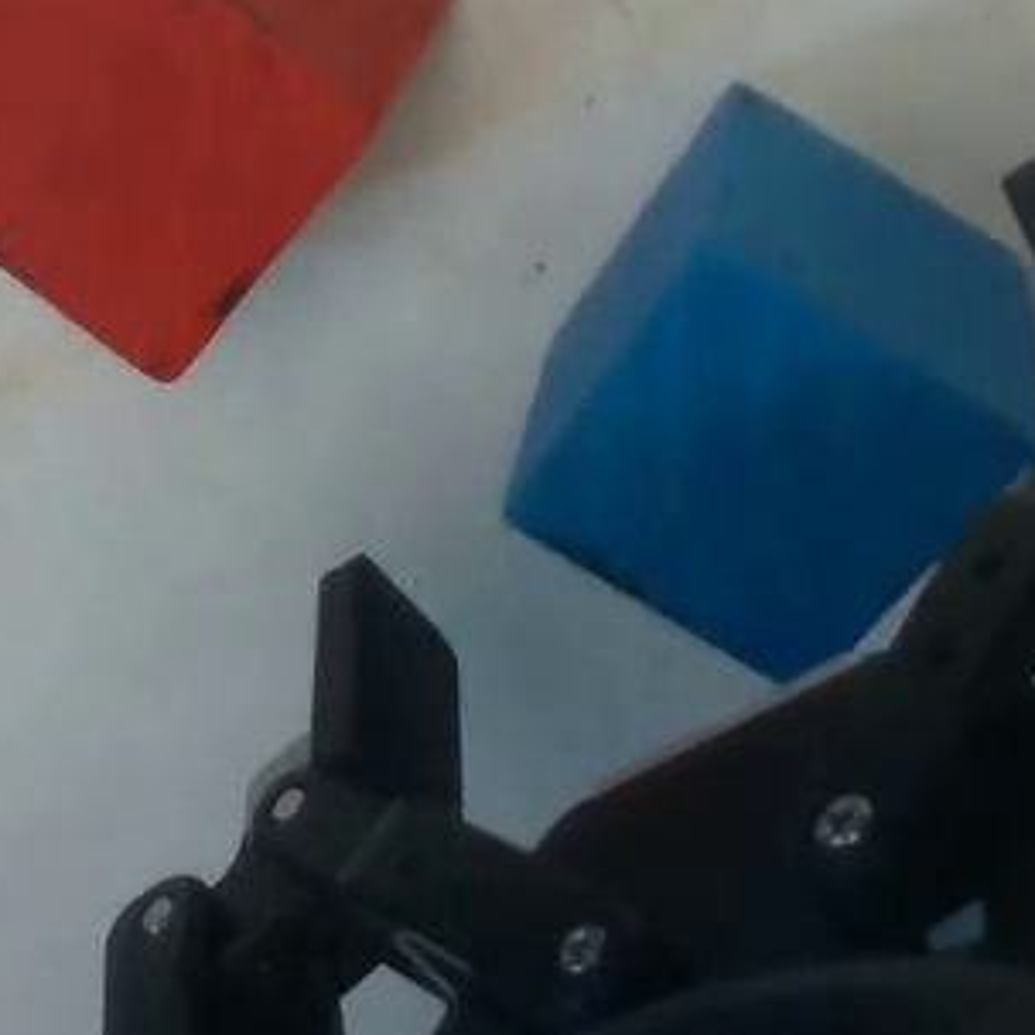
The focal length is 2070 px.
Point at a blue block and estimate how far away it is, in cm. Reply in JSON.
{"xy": [783, 401], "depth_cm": 25.0}
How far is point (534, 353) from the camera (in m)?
0.313
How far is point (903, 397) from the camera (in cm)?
24.6
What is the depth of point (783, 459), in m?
0.255
